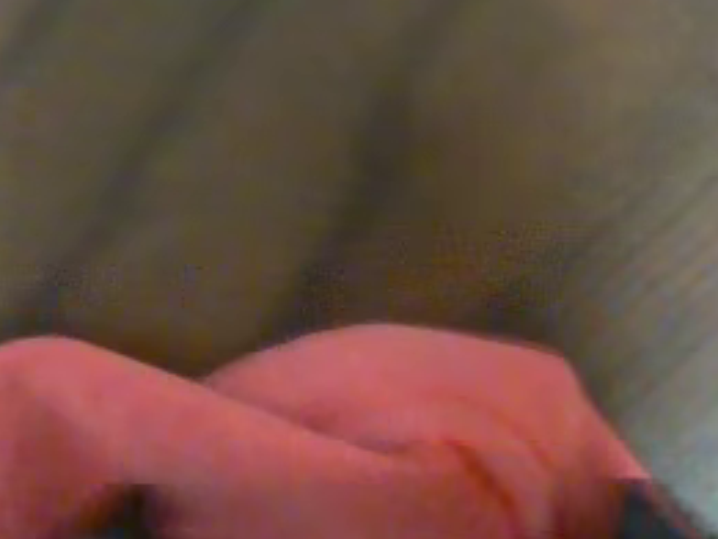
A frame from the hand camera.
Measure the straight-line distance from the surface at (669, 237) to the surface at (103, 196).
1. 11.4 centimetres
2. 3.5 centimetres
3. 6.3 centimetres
3
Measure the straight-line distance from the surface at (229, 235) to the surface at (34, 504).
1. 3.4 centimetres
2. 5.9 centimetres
1
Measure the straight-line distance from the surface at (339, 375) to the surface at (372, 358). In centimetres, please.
0.4 centimetres.
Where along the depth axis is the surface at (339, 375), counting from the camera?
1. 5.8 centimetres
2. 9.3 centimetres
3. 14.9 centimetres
2
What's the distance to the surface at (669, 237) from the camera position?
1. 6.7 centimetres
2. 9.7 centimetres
2
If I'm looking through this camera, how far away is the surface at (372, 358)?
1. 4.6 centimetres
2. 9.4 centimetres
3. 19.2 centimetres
2
